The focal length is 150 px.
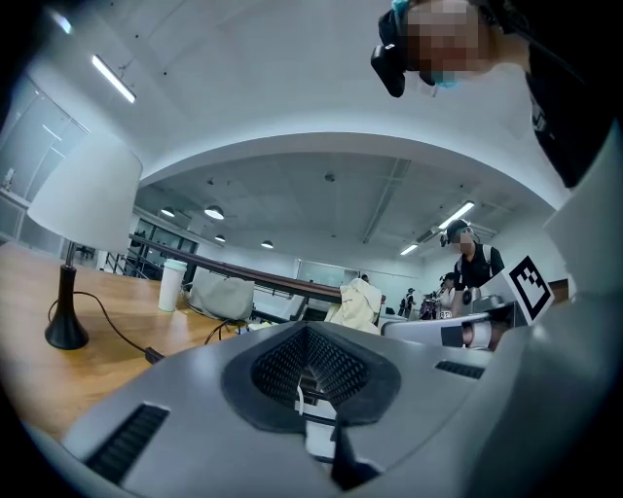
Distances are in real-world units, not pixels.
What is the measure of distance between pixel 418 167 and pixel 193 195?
22.324 ft

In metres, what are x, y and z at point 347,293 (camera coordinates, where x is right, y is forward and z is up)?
(0.175, 0.638, -0.201)

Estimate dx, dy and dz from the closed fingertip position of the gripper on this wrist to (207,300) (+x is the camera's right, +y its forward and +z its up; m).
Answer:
(-0.426, 0.414, -0.159)

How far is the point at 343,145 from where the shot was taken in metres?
1.057

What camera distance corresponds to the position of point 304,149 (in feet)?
3.862

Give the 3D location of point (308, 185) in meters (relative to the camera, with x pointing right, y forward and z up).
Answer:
(-0.008, 3.540, 1.622)

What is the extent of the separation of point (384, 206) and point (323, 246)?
280.1 cm

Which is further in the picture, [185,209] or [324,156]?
[185,209]

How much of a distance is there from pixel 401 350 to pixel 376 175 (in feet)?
11.277

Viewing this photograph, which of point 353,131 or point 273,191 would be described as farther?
point 273,191

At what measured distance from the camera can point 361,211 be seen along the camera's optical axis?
4.012m

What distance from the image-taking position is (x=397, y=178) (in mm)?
2543

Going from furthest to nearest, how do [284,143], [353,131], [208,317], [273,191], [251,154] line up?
[273,191]
[251,154]
[284,143]
[353,131]
[208,317]

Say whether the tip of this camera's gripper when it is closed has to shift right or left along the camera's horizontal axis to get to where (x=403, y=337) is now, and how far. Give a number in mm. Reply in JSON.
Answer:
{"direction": "right", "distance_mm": 76}

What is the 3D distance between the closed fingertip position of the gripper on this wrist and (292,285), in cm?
65.5

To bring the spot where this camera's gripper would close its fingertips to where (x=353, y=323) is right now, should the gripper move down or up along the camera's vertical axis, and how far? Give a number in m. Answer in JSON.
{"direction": "down", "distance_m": 0.254}

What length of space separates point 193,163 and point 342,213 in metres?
3.828

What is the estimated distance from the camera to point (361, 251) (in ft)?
18.305

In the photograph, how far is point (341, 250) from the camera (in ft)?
18.494

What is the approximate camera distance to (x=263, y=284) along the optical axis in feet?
2.589

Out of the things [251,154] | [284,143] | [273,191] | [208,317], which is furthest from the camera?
[273,191]

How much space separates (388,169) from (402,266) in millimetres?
4194

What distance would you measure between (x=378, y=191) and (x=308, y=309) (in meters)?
4.386

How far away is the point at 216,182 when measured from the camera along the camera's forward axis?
12.530ft

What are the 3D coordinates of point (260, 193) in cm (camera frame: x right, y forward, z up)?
(-145.2, 416.7, 170.2)

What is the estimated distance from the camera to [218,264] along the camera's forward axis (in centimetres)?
87.2

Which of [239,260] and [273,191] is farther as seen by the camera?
[239,260]
